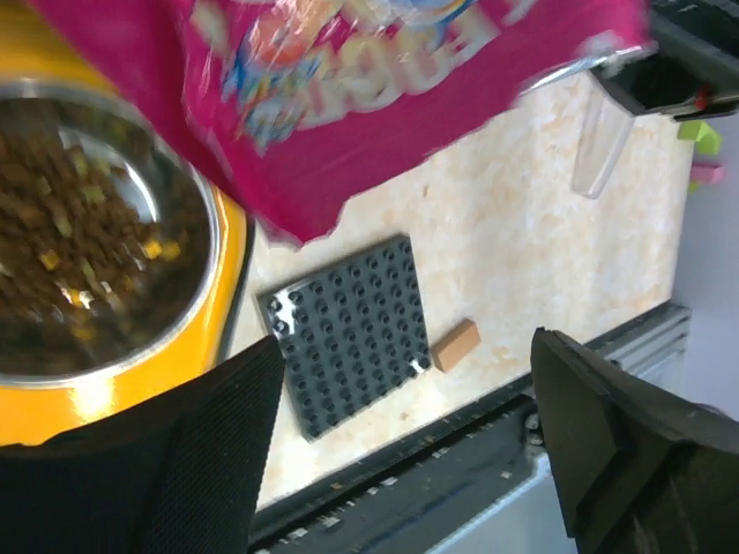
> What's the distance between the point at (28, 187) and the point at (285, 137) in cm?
13.9 centimeters.
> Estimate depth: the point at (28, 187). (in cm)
25.1 centimeters.
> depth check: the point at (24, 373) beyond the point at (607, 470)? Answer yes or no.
Yes.
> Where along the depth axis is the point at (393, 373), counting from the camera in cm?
42.3 centimeters.
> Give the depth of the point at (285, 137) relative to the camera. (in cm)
20.2 centimeters.
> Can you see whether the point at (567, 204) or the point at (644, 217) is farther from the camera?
The point at (644, 217).
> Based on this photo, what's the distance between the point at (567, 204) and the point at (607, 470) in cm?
46.9 centimeters.
